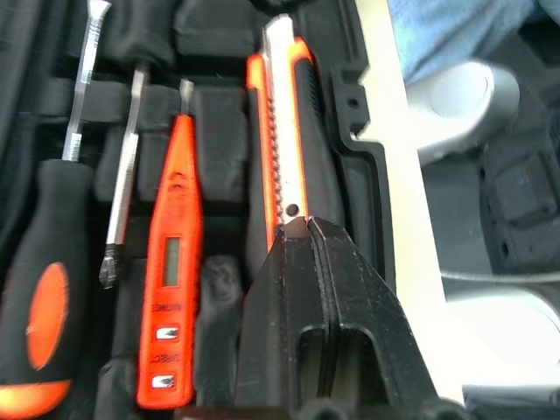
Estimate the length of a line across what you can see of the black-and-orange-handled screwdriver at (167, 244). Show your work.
True span ≈ 1.8 cm
Endpoints: (149, 243), (201, 246)
Span in the image = √((201 − 149)² + (246 − 243)²) = 52 px
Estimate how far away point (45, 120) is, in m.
0.13
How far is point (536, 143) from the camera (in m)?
0.29
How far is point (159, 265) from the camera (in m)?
0.12
